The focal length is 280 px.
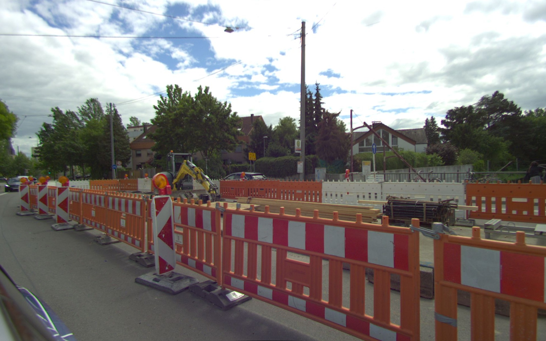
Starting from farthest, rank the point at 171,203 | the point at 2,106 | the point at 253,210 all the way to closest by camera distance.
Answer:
the point at 2,106
the point at 171,203
the point at 253,210

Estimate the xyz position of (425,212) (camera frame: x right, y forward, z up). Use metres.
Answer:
(3.27, 5.91, -0.88)

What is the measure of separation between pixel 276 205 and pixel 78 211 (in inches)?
227

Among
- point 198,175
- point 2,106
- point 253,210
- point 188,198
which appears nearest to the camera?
point 253,210

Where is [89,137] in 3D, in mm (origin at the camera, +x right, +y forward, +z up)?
(-34453, 54390, 5908)

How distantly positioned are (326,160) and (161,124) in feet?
63.7

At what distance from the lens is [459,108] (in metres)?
59.3

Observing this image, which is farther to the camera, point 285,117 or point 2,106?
point 285,117

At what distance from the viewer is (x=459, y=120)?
5834 cm

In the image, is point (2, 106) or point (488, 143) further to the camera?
point (488, 143)

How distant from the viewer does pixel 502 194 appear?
6.97 m

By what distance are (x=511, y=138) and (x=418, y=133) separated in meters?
41.9

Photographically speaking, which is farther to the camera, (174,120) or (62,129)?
(62,129)

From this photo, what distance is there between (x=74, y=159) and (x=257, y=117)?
3381cm

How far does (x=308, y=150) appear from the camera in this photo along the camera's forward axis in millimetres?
27841

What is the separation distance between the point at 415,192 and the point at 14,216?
14431mm

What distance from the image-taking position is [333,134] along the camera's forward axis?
22.1 m

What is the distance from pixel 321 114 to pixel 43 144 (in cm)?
7300

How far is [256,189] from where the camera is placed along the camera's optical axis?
12912mm

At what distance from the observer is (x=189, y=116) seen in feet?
100

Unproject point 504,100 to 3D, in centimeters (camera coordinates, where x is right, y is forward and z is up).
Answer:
(5918, 7113, 1676)

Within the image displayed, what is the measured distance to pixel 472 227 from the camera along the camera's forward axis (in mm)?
5919

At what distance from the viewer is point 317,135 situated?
1086 inches
